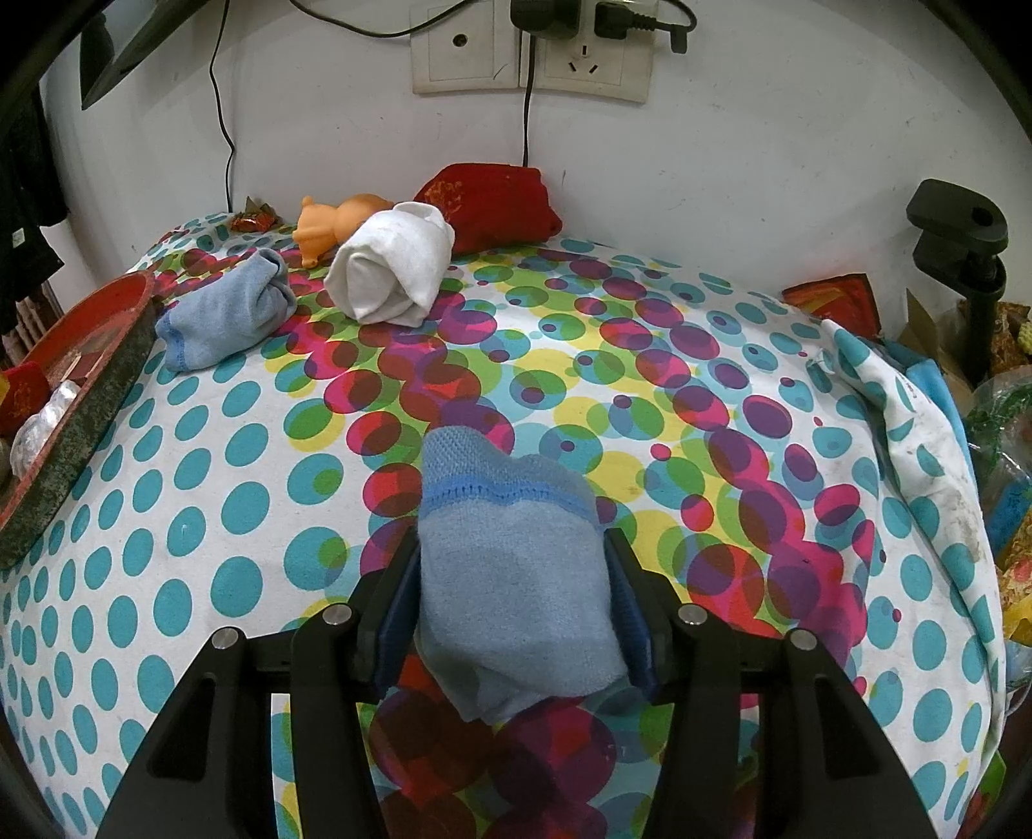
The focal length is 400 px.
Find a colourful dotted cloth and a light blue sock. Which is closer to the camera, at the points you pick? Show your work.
Colourful dotted cloth: at (193, 485), depth: about 13.6 cm
Light blue sock: at (509, 568), depth: about 8.2 cm
Comparison: 8.2 < 13.6
Closer: light blue sock
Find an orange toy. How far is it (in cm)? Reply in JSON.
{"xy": [336, 222], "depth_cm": 22.9}
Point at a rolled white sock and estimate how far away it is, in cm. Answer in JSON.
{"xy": [390, 272], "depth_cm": 17.3}
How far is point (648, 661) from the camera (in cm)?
6.6
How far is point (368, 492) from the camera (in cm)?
13.9
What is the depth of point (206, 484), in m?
0.137
